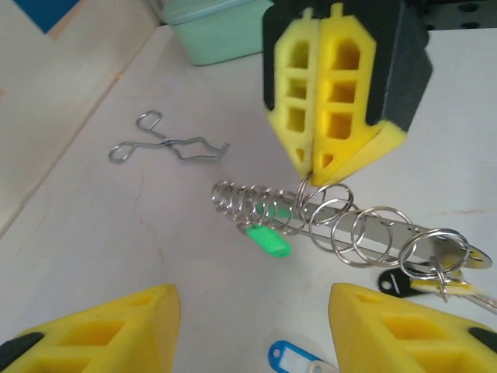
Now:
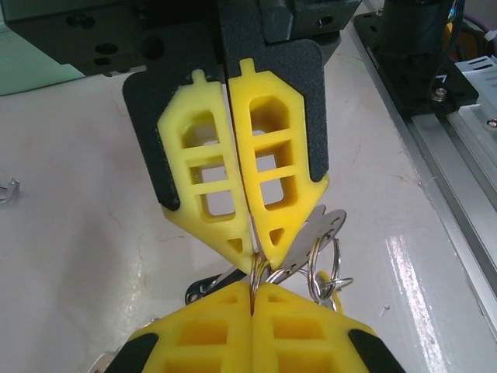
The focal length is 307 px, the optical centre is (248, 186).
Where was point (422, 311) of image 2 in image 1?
out of view
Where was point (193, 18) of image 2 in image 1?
moved
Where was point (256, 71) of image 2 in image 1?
moved
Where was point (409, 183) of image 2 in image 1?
out of view
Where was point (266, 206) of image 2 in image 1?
moved
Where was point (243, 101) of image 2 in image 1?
moved
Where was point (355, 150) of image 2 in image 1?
out of view
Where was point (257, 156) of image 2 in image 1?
moved
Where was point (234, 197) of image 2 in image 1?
moved
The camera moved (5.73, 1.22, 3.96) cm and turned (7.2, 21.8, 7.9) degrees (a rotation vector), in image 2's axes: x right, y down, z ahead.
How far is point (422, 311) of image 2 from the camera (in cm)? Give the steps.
In image 1: out of view, so can't triangulate
Depth ≈ 18.4 cm
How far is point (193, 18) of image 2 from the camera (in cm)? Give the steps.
In image 1: it moved, so can't triangulate
Depth ≈ 8.0 cm
